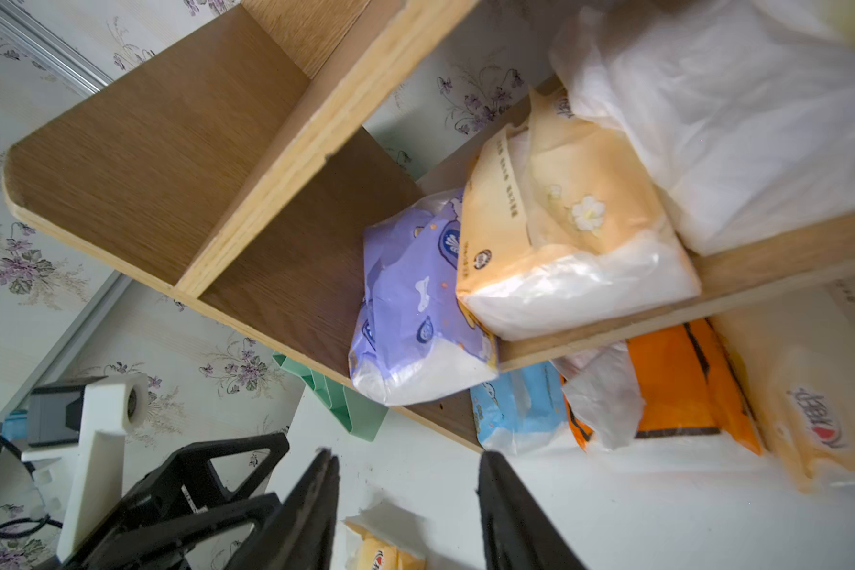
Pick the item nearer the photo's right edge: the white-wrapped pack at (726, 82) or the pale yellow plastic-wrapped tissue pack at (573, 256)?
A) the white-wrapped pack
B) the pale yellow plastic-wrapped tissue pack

A

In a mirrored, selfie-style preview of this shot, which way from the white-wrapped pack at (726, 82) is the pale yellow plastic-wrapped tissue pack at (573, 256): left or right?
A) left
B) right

B

